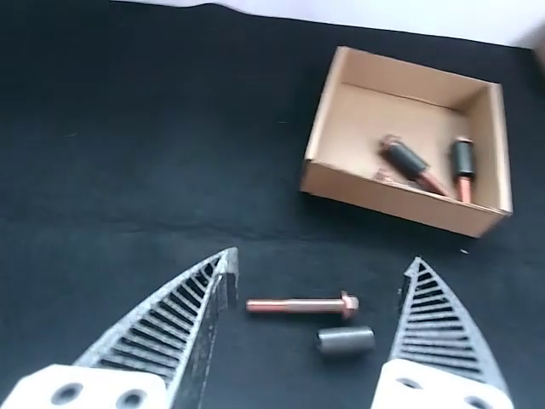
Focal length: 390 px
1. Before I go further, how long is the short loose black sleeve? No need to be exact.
Roughly 3 cm.
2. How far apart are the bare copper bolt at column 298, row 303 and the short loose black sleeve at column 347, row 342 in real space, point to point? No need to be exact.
Best guess: 4 cm.
